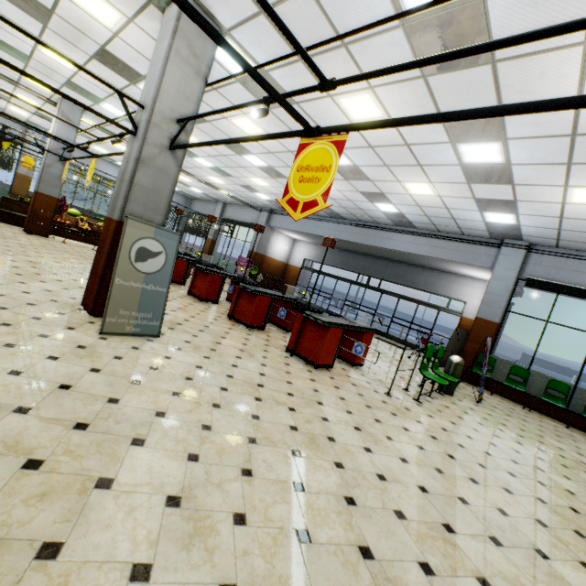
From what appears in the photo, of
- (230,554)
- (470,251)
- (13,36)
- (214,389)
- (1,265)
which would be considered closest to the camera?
(230,554)

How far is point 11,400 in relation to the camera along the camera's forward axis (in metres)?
2.28

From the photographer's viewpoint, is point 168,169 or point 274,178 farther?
point 274,178

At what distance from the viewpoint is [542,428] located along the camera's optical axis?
7.06 m

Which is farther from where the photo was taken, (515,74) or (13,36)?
(13,36)

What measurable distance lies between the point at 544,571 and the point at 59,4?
408 inches

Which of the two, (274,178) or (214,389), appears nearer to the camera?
(214,389)

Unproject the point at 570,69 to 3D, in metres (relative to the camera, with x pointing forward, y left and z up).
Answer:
(3.53, -3.34, 2.69)

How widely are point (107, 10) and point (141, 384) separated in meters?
6.52

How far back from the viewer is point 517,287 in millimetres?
12078

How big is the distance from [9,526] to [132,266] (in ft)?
10.9

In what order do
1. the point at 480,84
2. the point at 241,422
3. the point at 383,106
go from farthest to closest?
the point at 383,106 → the point at 480,84 → the point at 241,422

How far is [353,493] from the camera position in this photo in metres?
2.52

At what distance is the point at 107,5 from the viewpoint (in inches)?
199

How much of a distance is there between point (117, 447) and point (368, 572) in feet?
6.22

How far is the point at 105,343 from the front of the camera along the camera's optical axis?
3.80m

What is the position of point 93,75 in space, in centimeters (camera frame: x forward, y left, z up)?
(404, 275, 300)

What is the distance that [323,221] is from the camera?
50.0 ft

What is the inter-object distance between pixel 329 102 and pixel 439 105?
201 cm

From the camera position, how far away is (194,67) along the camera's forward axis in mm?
4629

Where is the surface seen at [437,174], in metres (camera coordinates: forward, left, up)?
(7.09, -3.49, 2.87)

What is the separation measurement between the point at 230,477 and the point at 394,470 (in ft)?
5.97

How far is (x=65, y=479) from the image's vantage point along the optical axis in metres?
1.78
